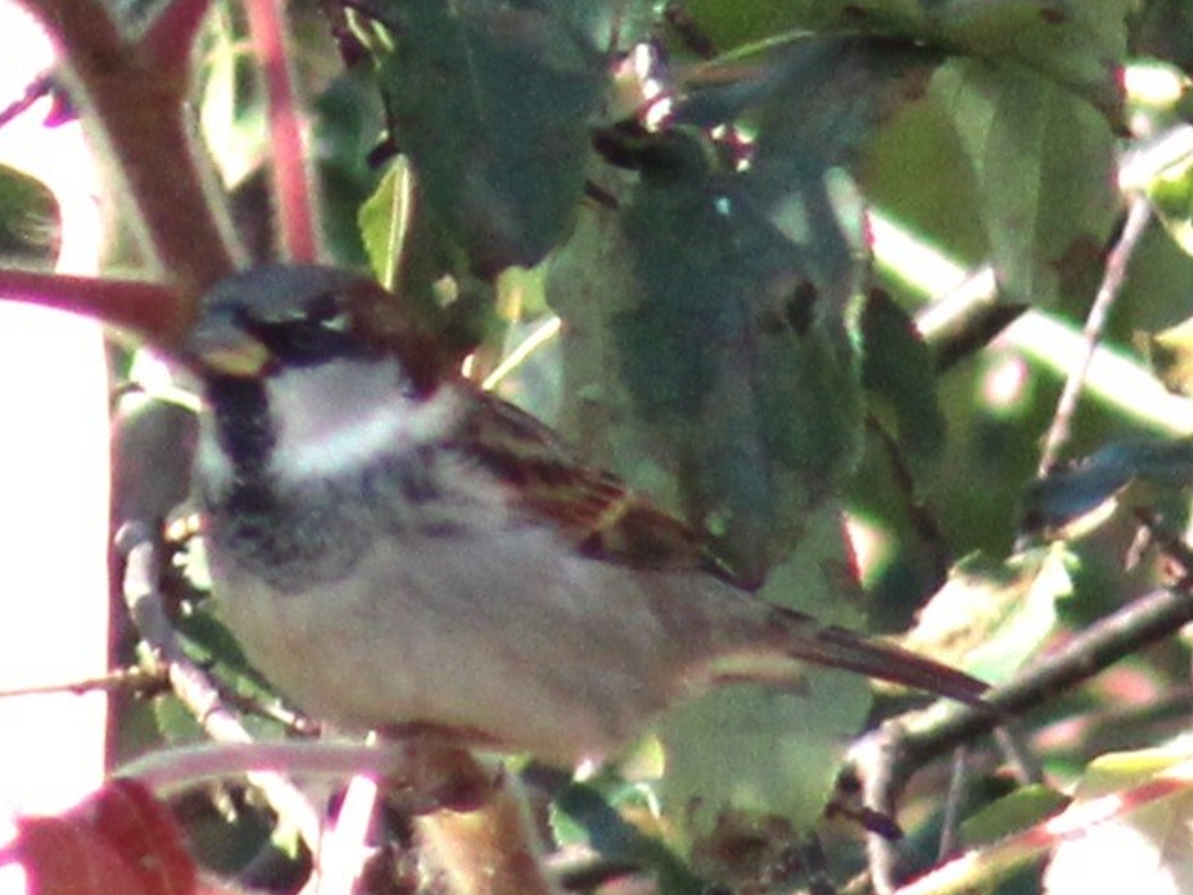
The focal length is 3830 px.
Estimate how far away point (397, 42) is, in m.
0.551
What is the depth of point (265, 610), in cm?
62.7
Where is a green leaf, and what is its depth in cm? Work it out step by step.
Location: (734, 298)
Opposite edges: (685, 513), (795, 44)
Apparent size = √((795 − 685)² + (513 − 44)²) = 482 px
Physical size ≈ 7.1 cm
Distance from the camera = focal length × physical size ÷ apparent size = 3830 × 7.1 ÷ 482 = 56.4 cm
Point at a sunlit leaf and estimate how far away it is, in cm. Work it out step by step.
Location: (764, 733)
Opposite edges: (704, 873), (840, 525)
Apparent size = √((840 − 704)² + (873 − 525)²) = 374 px
Physical size ≈ 6.2 cm
Distance from the camera = focal length × physical size ÷ apparent size = 3830 × 6.2 ÷ 374 = 63.5 cm
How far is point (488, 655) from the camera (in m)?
0.638
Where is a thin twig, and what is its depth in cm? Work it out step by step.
Location: (1093, 330)
Opposite edges: (1040, 477), (1142, 197)
Apparent size = √((1142 − 1040)² + (477 − 197)²) = 298 px
Physical size ≈ 5.8 cm
Distance from the camera = focal length × physical size ÷ apparent size = 3830 × 5.8 ÷ 298 = 74.5 cm
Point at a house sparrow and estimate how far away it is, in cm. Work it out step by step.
Location: (454, 540)
Opposite edges: (188, 358), (976, 699)
Apparent size = √((976 − 188)² + (699 − 358)²) = 859 px
Physical size ≈ 14.4 cm
Distance from the camera = focal length × physical size ÷ apparent size = 3830 × 14.4 ÷ 859 = 64.2 cm
